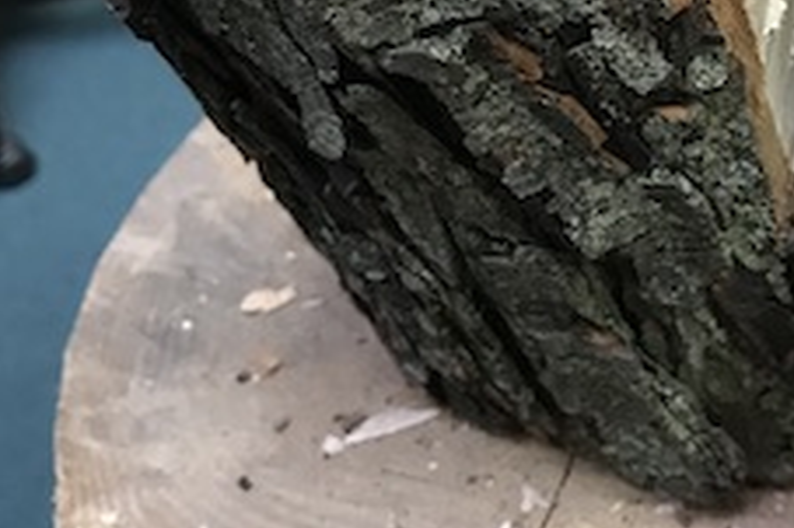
Tell me the distance between the camera and the wood chip at pixel [379, 428].
[A] 16.7 inches
[B] 32.3 inches
[C] 62.8 inches
Answer:
[B]
